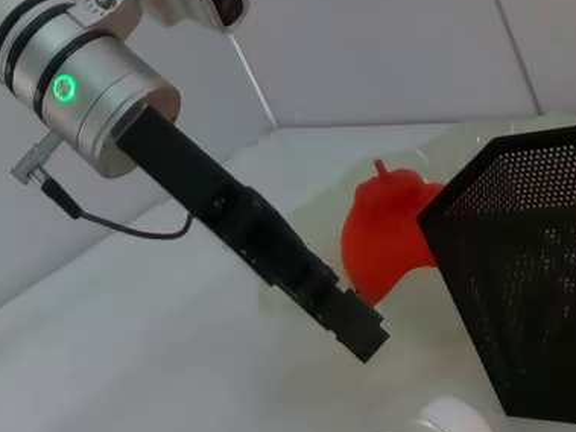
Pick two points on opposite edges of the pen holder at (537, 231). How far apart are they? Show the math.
Real span: about 13.0 cm
Edge pixels: (532, 134), (532, 417)
Apparent span = 417 - 134 = 283 px
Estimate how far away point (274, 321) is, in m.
0.642
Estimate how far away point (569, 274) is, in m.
0.371
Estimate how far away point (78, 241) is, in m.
1.018
